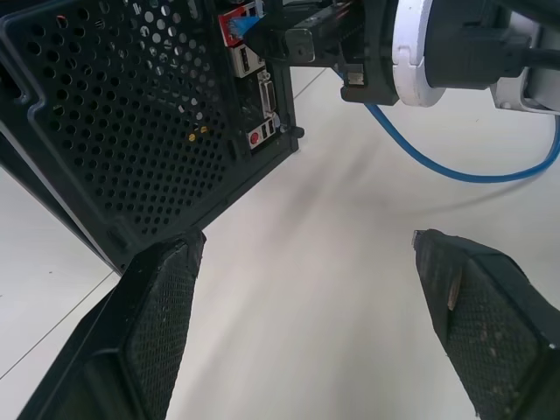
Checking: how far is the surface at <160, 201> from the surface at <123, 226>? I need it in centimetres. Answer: 3 centimetres
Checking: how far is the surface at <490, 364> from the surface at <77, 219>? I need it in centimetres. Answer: 20 centimetres
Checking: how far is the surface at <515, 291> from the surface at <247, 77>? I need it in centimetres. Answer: 22 centimetres
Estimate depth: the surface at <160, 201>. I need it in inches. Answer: 9 inches
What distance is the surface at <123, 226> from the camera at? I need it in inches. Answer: 8 inches
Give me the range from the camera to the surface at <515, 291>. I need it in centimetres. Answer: 6 centimetres
